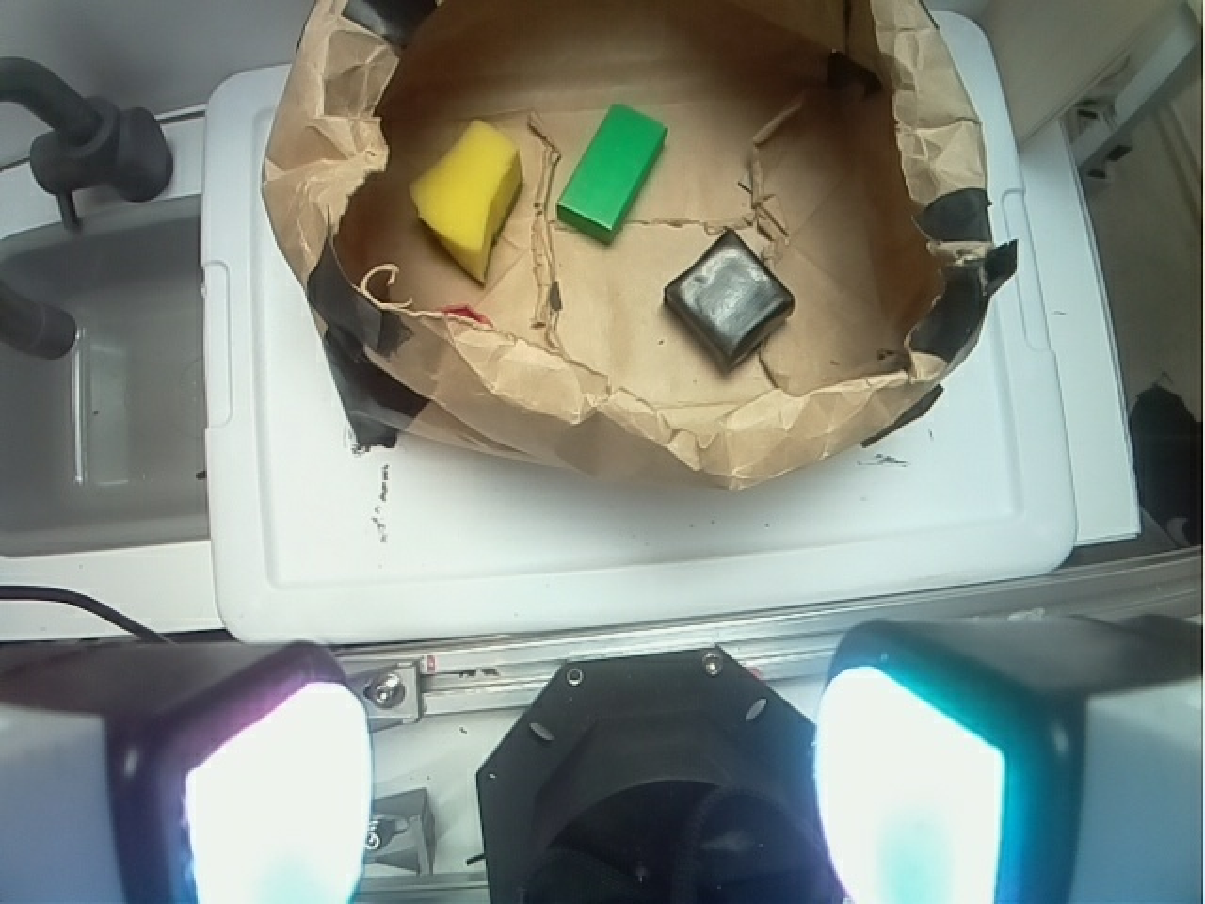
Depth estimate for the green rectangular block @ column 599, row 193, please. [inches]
11.4 inches
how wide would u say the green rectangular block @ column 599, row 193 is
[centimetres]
3.1 centimetres
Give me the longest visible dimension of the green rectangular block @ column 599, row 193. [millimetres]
65 millimetres
